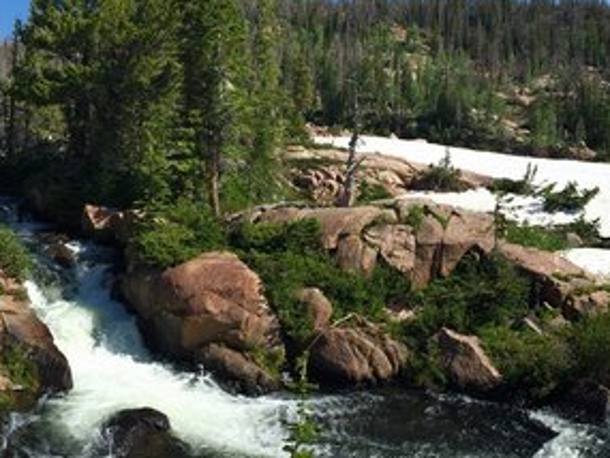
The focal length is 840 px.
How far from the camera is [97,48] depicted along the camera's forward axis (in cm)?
3688

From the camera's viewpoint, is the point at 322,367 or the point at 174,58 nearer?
the point at 322,367

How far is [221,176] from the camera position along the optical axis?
37329 millimetres

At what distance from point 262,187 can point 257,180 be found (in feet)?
1.32

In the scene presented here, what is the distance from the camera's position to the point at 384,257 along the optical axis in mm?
25234

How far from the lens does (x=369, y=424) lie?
1929 centimetres

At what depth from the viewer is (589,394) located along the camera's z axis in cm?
1972

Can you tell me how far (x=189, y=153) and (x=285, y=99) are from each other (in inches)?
477

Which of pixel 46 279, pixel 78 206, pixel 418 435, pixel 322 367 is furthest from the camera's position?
pixel 78 206

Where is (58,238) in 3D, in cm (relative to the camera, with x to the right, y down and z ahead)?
(-889, 34, 3165)

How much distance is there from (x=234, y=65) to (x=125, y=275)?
41.0 ft

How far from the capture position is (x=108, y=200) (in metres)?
34.0

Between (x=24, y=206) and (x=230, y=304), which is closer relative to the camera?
(x=230, y=304)

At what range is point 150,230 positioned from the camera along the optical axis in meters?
26.3

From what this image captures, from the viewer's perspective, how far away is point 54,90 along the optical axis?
125ft

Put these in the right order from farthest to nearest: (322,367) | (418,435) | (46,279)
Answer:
(46,279)
(322,367)
(418,435)

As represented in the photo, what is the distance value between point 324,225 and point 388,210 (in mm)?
2585

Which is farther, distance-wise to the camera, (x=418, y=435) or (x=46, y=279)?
(x=46, y=279)

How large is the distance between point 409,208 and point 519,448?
1140 cm

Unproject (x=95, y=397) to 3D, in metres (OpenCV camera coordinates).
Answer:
(-4.99, 4.05, 20.83)

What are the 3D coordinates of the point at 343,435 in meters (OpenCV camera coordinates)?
(0.89, 4.59, 18.65)

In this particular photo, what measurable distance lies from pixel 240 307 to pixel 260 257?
2.23 meters

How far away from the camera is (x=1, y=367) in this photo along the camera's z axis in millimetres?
20631
